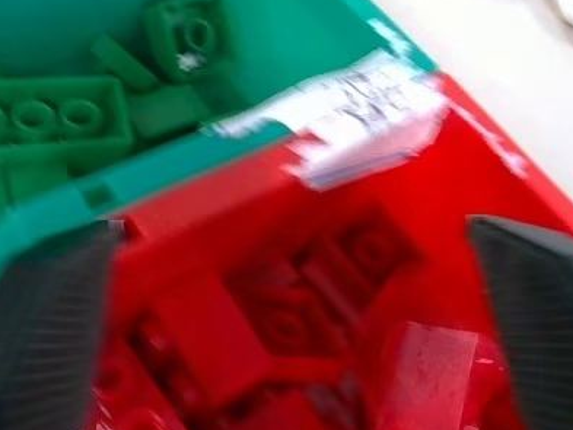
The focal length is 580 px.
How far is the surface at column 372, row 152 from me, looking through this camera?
Approx. 17.2cm.
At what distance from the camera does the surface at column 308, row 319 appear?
Approx. 18.1cm.
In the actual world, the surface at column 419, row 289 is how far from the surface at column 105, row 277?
Approx. 13.4cm.
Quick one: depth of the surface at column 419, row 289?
Approx. 20.0cm.
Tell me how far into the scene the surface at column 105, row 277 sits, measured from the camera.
Approx. 8.8cm.
